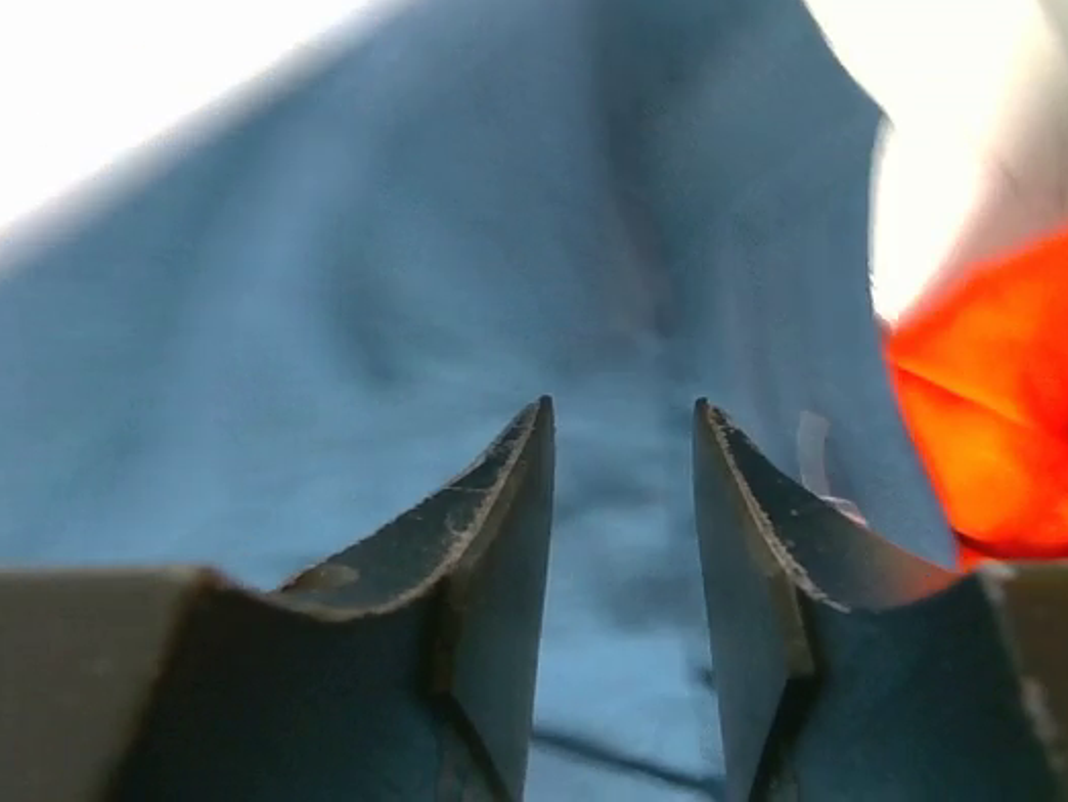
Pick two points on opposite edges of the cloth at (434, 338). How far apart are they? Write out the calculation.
True size ≈ 19.5 cm
Edge pixels: (261, 96), (718, 735)
Size in pixels = √((718 - 261)² + (735 - 96)²) = 786 px
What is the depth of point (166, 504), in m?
0.196
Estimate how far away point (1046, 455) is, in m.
0.168
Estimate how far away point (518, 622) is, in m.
0.112
